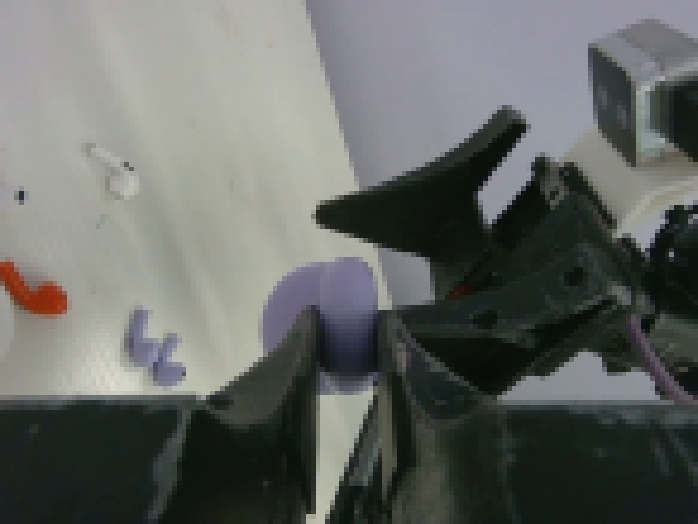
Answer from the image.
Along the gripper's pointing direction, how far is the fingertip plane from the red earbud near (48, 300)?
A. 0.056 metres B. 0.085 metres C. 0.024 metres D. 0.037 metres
C. 0.024 metres
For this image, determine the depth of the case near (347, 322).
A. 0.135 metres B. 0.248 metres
A. 0.135 metres
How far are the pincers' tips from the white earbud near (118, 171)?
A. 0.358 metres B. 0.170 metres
B. 0.170 metres
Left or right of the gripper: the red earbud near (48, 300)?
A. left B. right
A. left
